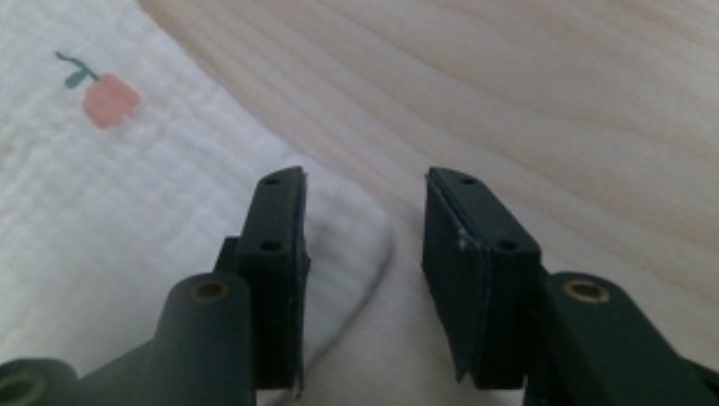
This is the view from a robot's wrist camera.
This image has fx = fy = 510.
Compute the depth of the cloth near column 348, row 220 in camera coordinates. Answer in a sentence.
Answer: Its depth is about 12 centimeters.
